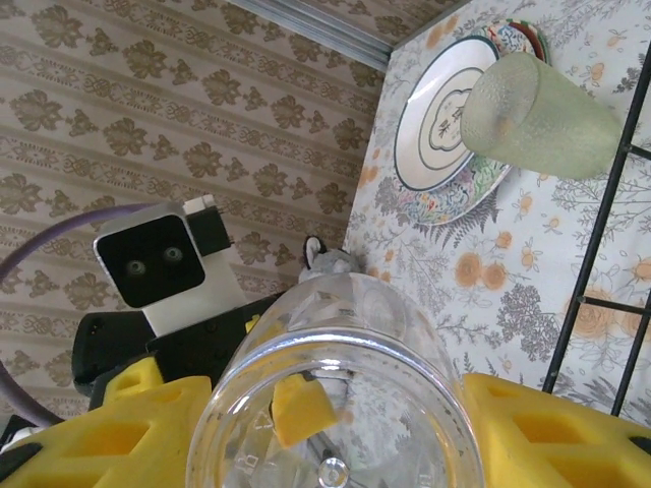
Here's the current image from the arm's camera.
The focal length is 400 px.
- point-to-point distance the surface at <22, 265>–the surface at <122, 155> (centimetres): 24.8
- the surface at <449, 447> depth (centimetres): 7.5
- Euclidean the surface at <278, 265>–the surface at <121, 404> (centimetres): 74.8
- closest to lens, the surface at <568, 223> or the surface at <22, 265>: surface at <568, 223>
